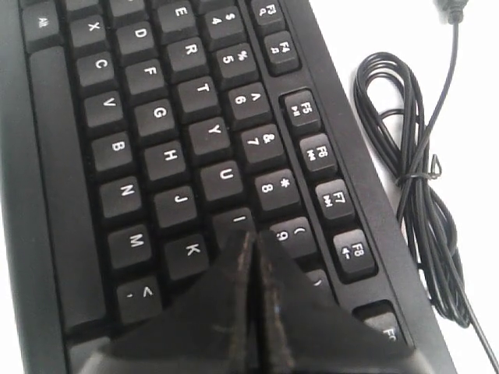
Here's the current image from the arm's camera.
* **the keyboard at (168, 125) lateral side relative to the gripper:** left
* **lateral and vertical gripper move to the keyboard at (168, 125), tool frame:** left 1.3 inches; up 1.5 inches
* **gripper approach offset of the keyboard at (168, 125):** 2.0 inches
